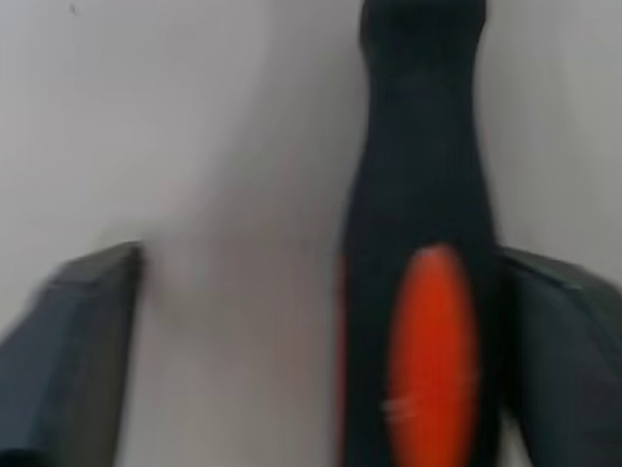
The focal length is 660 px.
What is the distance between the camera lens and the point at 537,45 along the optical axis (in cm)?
10.4

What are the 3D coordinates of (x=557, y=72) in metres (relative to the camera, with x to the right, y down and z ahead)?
(0.038, -0.025, 0.104)

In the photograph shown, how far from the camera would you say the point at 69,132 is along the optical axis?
0.101 m

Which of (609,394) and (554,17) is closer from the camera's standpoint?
(609,394)

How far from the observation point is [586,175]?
0.106 metres

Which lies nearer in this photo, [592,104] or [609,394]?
[609,394]

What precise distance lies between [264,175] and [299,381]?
3.2 centimetres

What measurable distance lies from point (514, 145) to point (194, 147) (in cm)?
5.0

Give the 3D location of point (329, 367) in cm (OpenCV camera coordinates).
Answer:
(0.3, 2.1, 10.2)

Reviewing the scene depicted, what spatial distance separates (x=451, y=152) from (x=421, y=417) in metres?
0.035

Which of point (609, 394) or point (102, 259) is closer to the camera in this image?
point (609, 394)

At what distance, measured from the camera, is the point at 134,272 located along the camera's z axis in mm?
97

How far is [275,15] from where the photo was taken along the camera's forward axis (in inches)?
4.05

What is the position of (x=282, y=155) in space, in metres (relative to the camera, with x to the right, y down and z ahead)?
(-0.005, -0.012, 0.103)

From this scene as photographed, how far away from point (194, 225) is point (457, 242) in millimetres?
40

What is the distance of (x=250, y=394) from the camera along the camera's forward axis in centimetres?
10.0

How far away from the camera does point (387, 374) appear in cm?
8.5

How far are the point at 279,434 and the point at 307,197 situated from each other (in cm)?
3.7

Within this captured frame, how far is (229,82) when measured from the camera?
0.336 feet

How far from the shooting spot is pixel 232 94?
0.336 ft

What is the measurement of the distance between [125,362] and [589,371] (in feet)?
0.197
